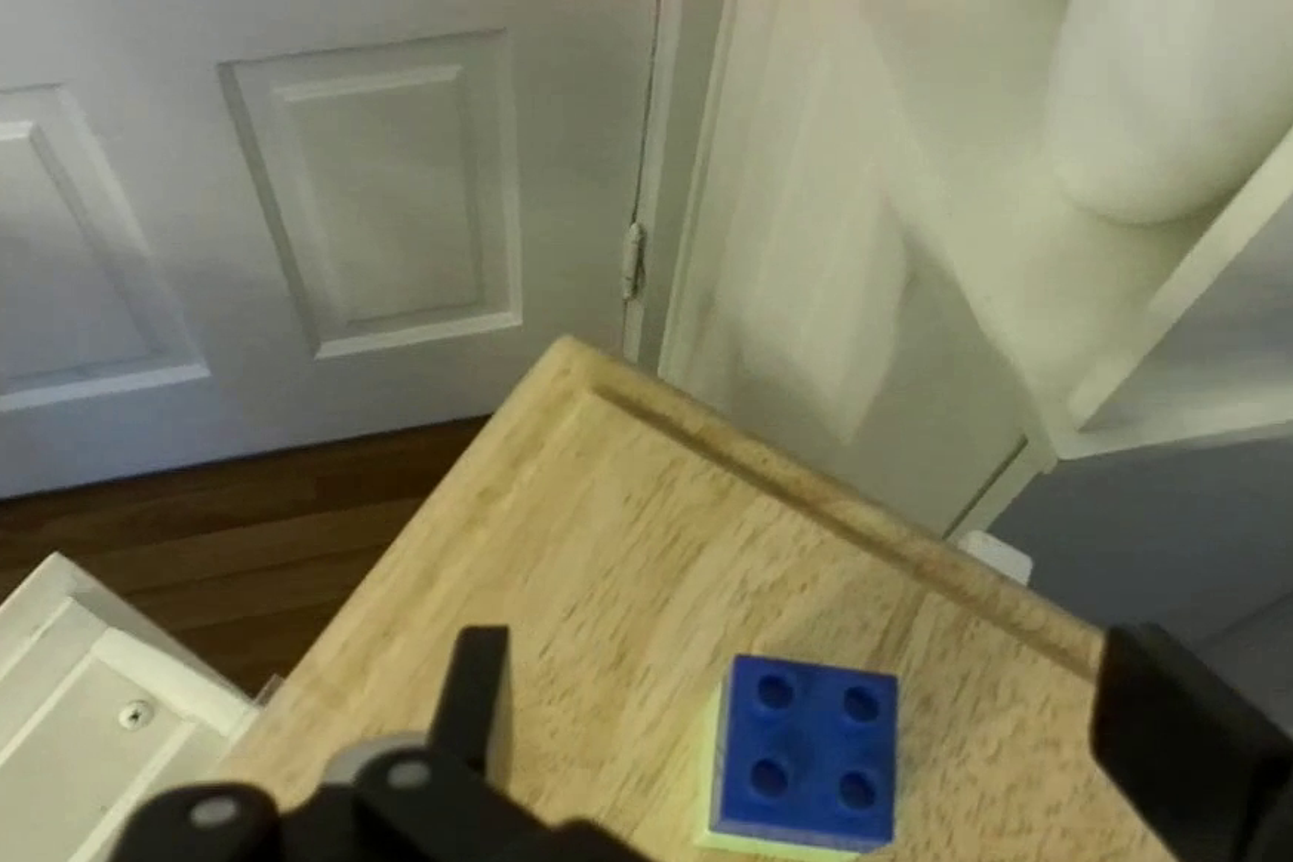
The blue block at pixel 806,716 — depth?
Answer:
0.195 metres
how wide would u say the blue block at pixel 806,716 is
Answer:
0.031 metres
